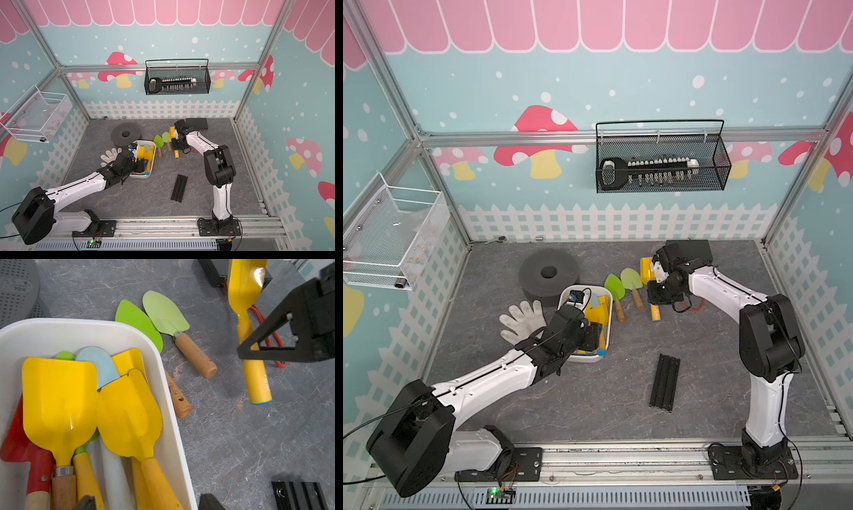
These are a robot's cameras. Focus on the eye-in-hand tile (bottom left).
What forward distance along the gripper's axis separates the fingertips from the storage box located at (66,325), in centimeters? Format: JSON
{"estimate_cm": 12.9}
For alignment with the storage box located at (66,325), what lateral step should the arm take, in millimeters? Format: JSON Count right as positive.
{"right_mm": -79}
